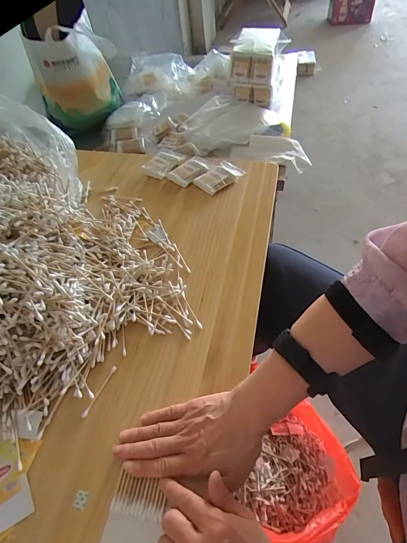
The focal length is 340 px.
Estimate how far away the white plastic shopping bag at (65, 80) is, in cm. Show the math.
Opposite edges: (57, 26), (93, 131)
Actual size ≈ 29.7 cm
Apparent size = √((93 − 57)² + (131 − 26)²) = 111 px
Distance from the camera = focal length × actual size / apparent size = 340 × 29.7 / 111 = 91.0 cm
